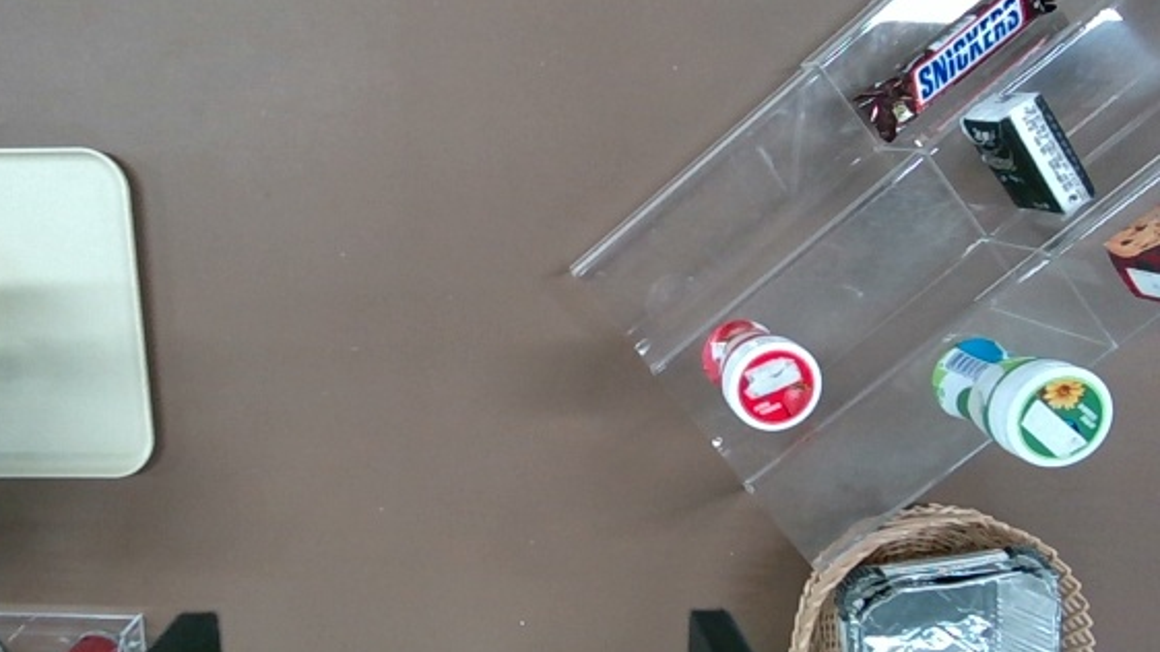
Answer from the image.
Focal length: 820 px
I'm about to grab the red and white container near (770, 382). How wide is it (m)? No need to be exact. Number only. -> 0.05
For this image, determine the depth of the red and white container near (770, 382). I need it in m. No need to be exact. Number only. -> 0.42
